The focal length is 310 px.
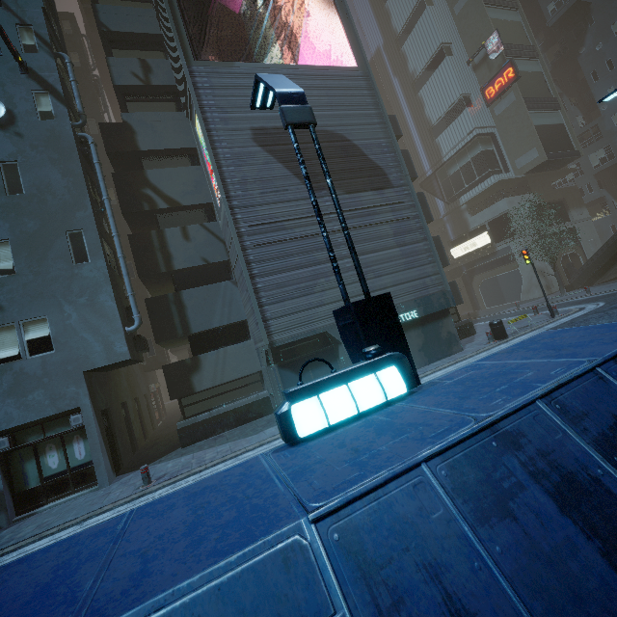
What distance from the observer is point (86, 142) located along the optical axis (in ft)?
42.8

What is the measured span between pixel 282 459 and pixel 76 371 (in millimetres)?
11756

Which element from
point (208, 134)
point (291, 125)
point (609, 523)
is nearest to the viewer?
point (609, 523)

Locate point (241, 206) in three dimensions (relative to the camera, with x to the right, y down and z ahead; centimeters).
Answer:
(-268, -407, 1235)

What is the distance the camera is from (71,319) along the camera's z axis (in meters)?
11.1

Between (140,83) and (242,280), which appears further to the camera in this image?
(140,83)

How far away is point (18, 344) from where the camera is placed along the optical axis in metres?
10.6

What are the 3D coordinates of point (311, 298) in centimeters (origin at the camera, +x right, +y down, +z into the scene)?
(14, -41, 1255)

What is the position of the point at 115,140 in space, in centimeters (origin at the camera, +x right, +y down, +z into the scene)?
(-891, -776, 1423)

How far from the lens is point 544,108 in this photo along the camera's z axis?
3044cm

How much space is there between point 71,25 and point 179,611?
38.9 m

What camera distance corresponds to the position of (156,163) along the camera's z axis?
15133 millimetres

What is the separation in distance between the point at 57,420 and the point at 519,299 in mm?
36869

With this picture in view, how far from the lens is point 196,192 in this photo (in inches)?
589

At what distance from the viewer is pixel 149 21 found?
52.2 ft

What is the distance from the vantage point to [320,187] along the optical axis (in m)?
13.7

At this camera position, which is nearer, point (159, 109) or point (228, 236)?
point (228, 236)

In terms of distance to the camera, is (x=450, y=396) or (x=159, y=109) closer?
(x=450, y=396)

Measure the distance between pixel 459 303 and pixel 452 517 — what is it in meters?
19.4

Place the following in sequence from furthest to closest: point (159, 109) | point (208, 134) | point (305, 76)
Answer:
point (159, 109)
point (305, 76)
point (208, 134)

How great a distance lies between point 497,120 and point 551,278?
670 inches

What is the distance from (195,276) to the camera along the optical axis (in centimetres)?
1468

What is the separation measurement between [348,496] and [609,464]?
4.87ft
